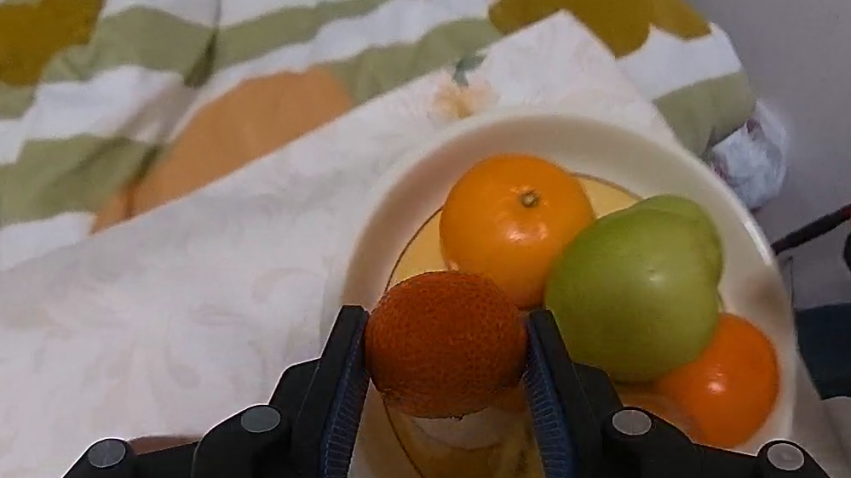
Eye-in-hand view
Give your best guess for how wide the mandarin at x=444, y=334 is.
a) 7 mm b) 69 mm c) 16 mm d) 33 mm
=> d) 33 mm
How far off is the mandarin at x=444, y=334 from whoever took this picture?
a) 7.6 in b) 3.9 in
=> b) 3.9 in
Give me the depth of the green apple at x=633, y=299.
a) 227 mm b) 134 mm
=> b) 134 mm
